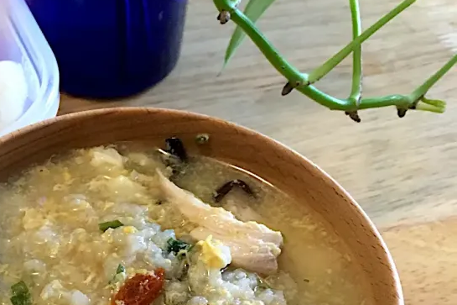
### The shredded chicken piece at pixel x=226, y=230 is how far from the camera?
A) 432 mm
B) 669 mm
A

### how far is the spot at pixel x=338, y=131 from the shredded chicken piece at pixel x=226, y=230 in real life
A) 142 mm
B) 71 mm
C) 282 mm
A

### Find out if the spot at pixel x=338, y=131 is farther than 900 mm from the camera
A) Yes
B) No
B

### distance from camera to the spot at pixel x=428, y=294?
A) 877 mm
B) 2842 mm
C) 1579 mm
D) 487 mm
D

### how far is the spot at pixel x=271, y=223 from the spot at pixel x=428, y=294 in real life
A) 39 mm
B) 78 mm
B

